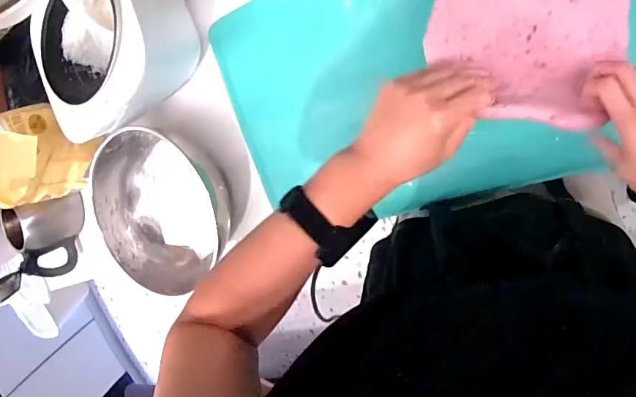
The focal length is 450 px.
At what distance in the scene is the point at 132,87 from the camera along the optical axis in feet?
1.650

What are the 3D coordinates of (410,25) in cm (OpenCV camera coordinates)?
(9.9, -20.4, 49.6)

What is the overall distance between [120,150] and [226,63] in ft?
0.716

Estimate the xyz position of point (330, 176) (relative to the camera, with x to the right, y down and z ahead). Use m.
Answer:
(0.010, -0.019, 0.390)

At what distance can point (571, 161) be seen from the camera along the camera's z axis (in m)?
0.465

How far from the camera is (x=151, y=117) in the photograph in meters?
0.656

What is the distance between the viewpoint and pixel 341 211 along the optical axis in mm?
382

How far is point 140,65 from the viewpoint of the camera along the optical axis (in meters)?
0.490

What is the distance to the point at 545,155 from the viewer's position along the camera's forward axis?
0.474m

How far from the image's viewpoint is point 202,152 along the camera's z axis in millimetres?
643

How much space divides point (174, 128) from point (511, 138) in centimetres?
47.2

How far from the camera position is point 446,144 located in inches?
14.35

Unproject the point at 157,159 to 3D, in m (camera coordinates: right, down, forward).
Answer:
(-0.479, -0.112, 1.266)

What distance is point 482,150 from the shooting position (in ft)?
1.652
